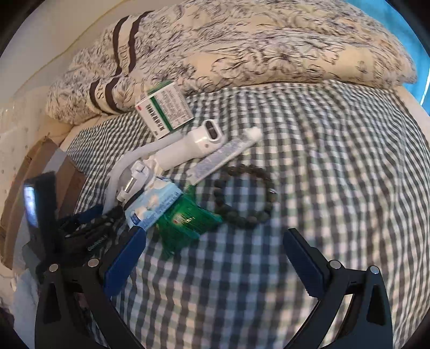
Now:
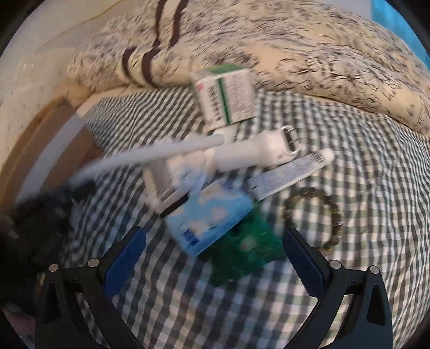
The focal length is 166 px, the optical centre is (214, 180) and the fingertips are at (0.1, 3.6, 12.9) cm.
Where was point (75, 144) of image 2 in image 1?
[61, 173]
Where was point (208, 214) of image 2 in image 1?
[147, 200]
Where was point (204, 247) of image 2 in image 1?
[147, 226]
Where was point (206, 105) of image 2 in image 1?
[147, 120]
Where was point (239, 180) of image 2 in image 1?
[180, 173]
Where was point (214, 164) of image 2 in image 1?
[159, 165]
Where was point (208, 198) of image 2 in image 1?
[150, 190]
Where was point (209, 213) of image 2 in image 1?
[148, 199]
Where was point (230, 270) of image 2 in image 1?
[172, 244]
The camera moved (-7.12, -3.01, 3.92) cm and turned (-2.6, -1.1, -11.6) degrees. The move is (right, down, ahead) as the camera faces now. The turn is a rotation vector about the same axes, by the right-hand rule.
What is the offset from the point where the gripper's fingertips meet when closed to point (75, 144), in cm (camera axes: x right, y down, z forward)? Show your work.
Match in image 1: (61, 173)
Lens distortion: too large to triangulate
Depth ~ 19.7 cm
Right of the camera ~ -23.1 cm
Down from the camera ~ -6.0 cm
From the fingertips = (right, down, depth) - fingertips = (-23.1, -6.0, 19.7) - (0.1, 3.6, 12.9) = (-23.2, -9.6, 6.8) cm
Is that point where the fingertips would close? no
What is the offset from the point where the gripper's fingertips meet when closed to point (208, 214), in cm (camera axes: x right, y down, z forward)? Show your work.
Match in image 1: (147, 200)
Lens distortion: too large to triangulate
Depth ~ 14.3 cm
Right of the camera = (x - centre x) * depth / focal length = (208 - 214) * 14.3 / 166 = -0.5 cm
Down from the camera = (y - centre y) * depth / focal length = (214 - 180) * 14.3 / 166 = 2.9 cm
From the fingertips = (right, down, depth) - fingertips = (-0.5, 2.9, 14.3) - (0.1, 3.6, 12.9) = (-0.6, -0.7, 1.4) cm
Is that point where the fingertips would close? maybe
